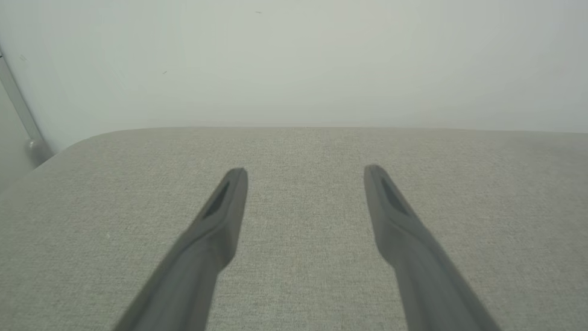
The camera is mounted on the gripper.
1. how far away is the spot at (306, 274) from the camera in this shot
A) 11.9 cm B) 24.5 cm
B) 24.5 cm
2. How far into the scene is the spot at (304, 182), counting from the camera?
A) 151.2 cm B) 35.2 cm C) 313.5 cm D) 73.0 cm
B) 35.2 cm
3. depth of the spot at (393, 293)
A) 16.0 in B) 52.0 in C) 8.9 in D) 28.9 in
C) 8.9 in
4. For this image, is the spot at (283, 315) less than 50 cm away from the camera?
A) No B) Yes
B) Yes
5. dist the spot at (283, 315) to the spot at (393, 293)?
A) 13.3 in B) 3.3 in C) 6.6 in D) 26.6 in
B) 3.3 in
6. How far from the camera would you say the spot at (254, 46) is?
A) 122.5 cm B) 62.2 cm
B) 62.2 cm
